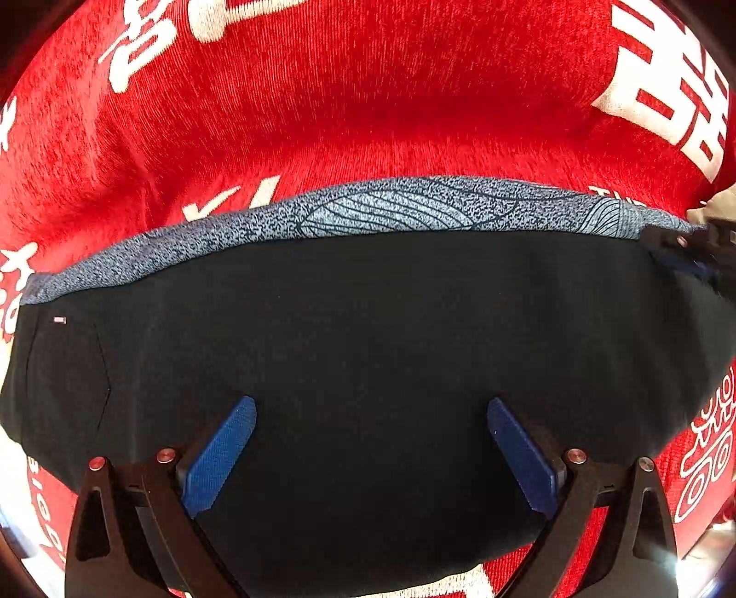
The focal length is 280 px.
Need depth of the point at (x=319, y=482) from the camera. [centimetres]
It's about 10 cm away.
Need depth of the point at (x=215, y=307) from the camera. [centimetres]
It's about 14 cm away.
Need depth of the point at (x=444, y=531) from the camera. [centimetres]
It's about 9 cm away.
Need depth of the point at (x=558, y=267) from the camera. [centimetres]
It's about 13 cm away.
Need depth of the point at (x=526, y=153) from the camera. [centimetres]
It's about 17 cm away.
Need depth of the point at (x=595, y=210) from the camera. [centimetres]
It's about 13 cm away.
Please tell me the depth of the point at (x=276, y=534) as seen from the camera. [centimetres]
9 cm.
